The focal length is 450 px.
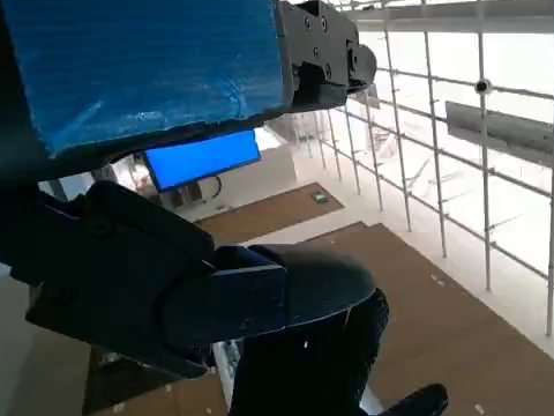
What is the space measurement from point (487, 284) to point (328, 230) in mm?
1480

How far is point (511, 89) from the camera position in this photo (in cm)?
264.7

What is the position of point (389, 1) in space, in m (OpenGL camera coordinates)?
(0.878, 1.607, -3.450)

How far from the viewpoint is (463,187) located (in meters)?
3.458

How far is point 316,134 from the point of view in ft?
17.142

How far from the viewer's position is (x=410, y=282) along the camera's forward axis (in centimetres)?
312.3

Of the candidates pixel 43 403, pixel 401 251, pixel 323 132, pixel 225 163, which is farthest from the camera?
pixel 323 132

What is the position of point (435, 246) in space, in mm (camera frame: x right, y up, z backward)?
(1288, -313, -3631)

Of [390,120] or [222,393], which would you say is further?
[390,120]

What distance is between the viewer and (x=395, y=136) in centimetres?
411.5

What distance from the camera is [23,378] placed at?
2.194 metres

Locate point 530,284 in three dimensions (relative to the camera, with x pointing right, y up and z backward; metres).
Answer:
(1.745, -0.529, -3.049)

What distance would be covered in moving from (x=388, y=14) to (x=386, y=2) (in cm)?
9.0

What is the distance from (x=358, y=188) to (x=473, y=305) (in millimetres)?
2171

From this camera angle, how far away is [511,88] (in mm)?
2648

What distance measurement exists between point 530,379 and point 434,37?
229.1 centimetres

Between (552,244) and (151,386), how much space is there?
8.580ft

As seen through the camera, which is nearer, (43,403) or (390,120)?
(43,403)

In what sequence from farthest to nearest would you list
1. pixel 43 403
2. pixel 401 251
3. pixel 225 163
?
pixel 401 251 → pixel 43 403 → pixel 225 163

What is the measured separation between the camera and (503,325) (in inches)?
102.19

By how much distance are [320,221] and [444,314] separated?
175.9 centimetres

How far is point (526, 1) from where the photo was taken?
91.15 inches

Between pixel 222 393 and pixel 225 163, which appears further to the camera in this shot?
pixel 222 393
